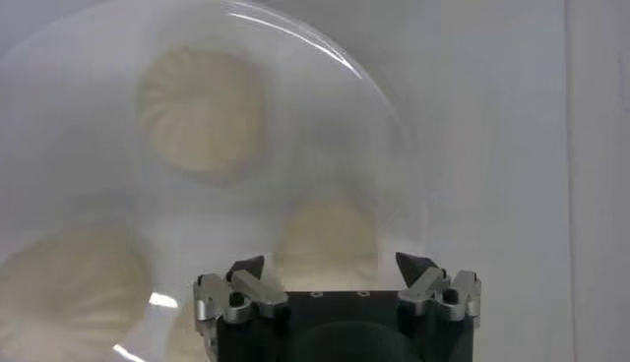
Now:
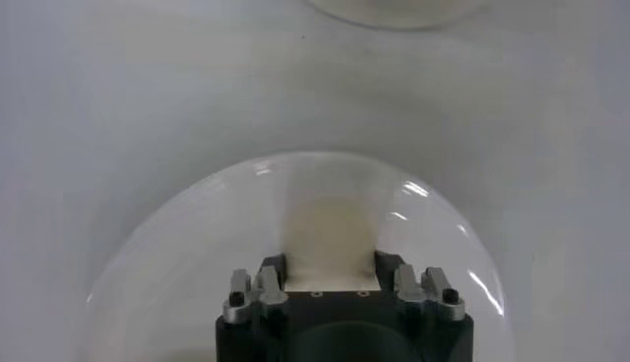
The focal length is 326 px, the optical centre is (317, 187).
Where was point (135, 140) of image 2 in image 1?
out of view
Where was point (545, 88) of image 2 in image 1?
out of view
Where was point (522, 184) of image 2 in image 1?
[422, 32]
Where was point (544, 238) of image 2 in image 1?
[453, 87]
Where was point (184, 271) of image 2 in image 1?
[53, 140]
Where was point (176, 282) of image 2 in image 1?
[46, 154]
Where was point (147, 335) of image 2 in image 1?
[21, 215]
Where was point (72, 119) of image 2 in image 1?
out of view
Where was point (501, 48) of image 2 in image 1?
out of view
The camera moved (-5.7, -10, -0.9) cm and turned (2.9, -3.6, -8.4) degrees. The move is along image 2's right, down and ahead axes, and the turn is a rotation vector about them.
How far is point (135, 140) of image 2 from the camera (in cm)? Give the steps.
Same point in image 1: out of view, so can't triangulate
Estimated depth ≈ 22.6 cm
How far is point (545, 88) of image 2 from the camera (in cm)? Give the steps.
Same point in image 1: out of view, so can't triangulate
Estimated depth ≈ 28.9 cm
